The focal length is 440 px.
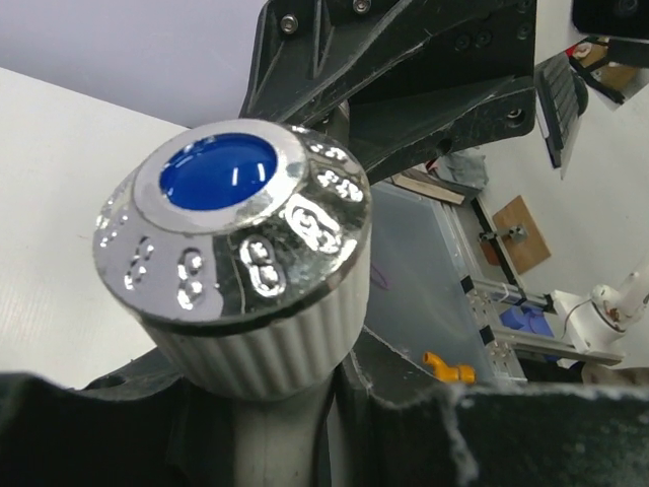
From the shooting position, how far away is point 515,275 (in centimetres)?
265.5

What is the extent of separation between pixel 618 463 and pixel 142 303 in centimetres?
5.5

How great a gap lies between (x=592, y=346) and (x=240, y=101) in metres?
0.902

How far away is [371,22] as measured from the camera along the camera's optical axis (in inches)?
6.32

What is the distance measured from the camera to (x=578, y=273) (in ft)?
7.658

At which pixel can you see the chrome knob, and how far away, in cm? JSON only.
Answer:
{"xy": [230, 244], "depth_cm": 6.4}

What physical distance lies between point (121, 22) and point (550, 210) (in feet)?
8.020

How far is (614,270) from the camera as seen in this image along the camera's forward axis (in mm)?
2187

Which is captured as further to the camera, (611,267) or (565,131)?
(611,267)

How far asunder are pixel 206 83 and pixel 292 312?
82.4 centimetres

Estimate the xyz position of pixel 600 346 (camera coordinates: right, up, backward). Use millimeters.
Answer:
(598, -224, -977)

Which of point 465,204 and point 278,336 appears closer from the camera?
point 278,336

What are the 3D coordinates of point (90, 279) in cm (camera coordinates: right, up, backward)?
(-29.5, -4.5, -53.6)

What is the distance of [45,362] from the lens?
454mm

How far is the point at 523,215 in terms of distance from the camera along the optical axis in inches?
105.44

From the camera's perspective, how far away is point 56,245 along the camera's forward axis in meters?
0.541

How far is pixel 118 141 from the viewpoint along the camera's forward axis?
0.701 metres

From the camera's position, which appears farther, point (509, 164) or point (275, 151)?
point (509, 164)
